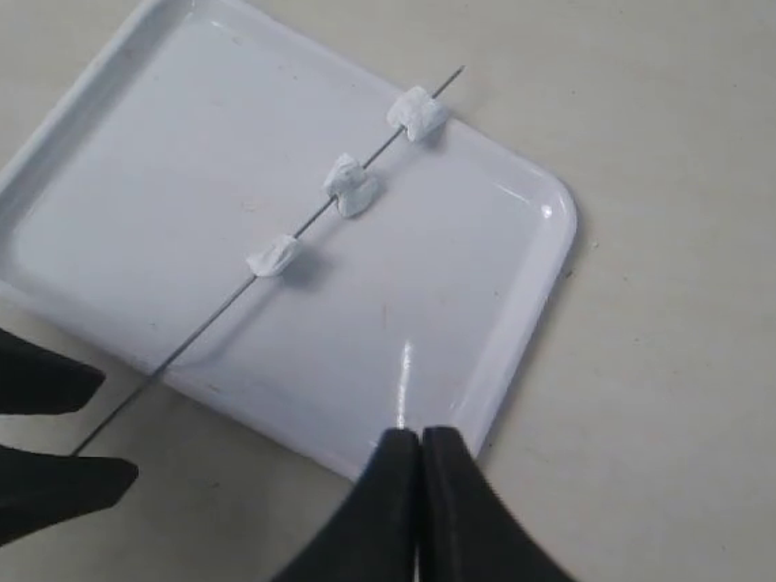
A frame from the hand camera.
In the left-right direction, the tray at pixel (189,148) is displaced from the claw by 4.7in to the left.
Judging by the wrist camera, the tool tip reaches alignment with the tray at pixel (189,148) by moving up.
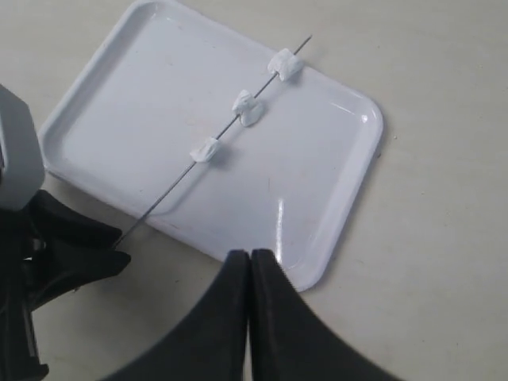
In the left-right direction, the tray at pixel (157,89) is displaced from the claw by 3.3in to the left.
Judging by the wrist camera, the tool tip reaches alignment with the tray at pixel (157,89) by moving up.
